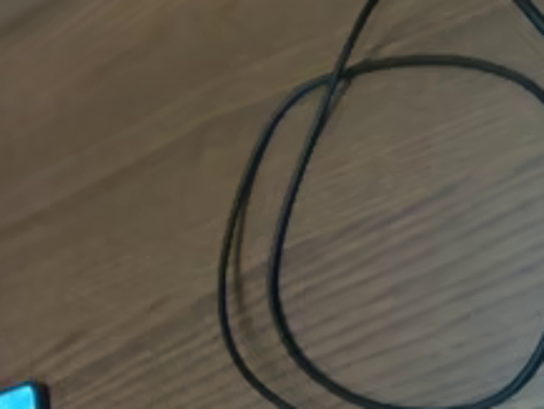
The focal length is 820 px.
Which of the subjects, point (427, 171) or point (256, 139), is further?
point (256, 139)

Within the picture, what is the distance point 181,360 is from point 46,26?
29.1 cm

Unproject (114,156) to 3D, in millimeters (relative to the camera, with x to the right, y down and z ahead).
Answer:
(-99, -31, 576)

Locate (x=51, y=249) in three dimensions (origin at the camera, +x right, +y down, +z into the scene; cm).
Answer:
(-14.0, 3.0, 58.7)

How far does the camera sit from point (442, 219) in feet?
1.37

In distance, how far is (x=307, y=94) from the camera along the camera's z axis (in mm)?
492

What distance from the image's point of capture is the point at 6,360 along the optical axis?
0.59 metres

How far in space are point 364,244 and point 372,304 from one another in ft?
0.11

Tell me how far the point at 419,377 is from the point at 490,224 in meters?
0.09

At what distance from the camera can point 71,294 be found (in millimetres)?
565

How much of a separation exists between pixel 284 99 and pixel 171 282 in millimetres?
130

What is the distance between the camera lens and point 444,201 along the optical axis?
420 mm

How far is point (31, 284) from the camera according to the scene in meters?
0.59

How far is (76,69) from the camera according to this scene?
0.62 meters

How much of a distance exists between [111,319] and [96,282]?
3.0 cm

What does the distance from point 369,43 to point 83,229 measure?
0.23 meters

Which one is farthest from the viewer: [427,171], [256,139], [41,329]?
[41,329]

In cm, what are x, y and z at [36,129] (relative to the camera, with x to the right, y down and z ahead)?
(-15.9, -5.3, 62.9)

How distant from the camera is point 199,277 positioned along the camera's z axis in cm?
50.6

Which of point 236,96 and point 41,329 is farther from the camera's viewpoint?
point 41,329

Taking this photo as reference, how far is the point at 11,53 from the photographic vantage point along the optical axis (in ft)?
2.19

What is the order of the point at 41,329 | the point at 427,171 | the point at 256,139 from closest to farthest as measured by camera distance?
the point at 427,171 → the point at 256,139 → the point at 41,329
